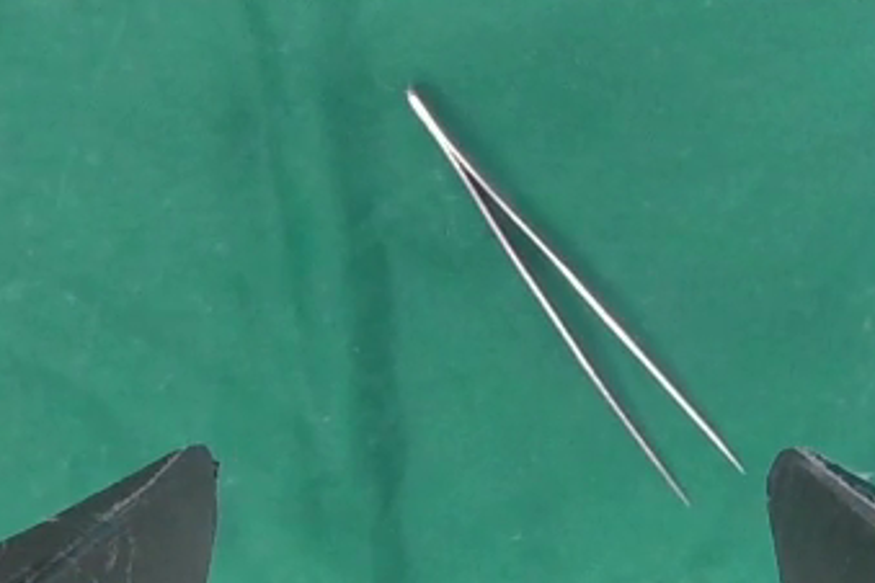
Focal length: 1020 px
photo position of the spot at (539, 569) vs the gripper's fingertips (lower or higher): Lower.
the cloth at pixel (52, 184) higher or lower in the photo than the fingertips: Higher.
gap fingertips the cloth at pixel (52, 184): 16.2 cm.
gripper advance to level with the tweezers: 10.8 cm.
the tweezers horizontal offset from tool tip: 0.3 cm left.
